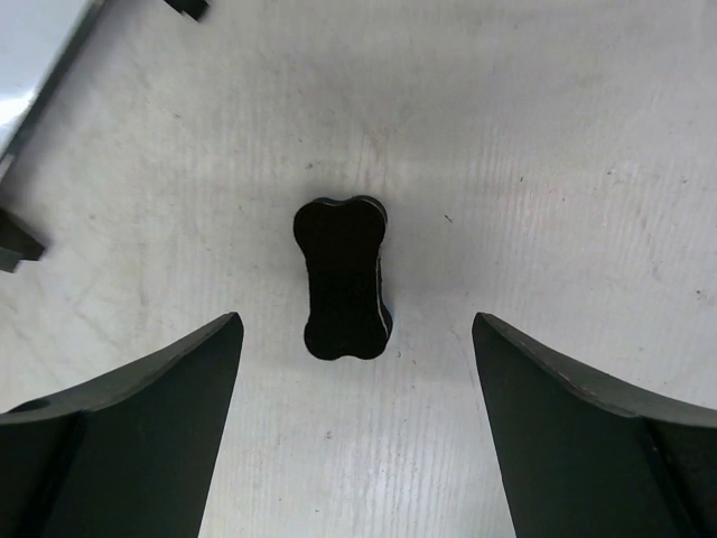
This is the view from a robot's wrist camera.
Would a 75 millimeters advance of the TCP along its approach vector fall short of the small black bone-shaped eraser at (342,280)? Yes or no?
No

